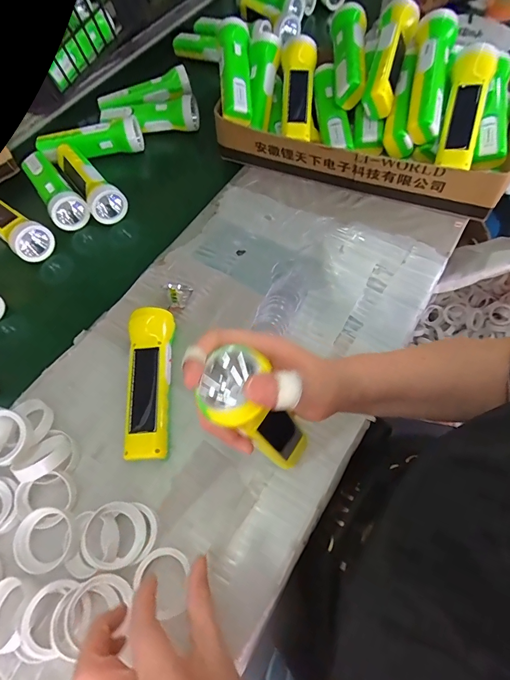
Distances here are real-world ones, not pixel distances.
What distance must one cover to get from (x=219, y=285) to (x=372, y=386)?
0.246 metres

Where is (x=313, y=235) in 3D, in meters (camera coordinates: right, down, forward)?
(0.076, -0.137, 0.494)

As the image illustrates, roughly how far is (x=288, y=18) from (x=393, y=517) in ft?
2.268

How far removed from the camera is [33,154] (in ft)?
1.737

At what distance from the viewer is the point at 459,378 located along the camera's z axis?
1.022 feet

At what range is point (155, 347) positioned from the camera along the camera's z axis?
403 mm

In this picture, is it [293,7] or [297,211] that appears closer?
[297,211]

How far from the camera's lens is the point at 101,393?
42.4 centimetres

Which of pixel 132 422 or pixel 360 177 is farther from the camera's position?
pixel 360 177

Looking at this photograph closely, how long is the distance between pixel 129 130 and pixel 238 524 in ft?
1.747

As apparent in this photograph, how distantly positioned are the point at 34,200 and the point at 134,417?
374 millimetres

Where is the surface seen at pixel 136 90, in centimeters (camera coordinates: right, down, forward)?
(-18.1, -38.0, 57.5)

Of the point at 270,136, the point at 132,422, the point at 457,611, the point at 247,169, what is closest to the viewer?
the point at 457,611

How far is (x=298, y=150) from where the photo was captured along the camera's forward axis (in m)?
0.489

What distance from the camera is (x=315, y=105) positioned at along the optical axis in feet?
1.609

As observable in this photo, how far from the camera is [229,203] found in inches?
20.78

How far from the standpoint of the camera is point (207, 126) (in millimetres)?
583

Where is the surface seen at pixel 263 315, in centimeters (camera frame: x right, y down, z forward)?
(1.0, -2.9, 44.9)

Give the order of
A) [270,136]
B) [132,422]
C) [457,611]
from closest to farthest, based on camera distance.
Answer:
[457,611], [132,422], [270,136]

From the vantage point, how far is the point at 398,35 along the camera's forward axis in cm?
40.2

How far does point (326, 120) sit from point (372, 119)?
0.059 meters

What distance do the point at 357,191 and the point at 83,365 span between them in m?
0.424

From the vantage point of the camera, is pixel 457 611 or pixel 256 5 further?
pixel 256 5
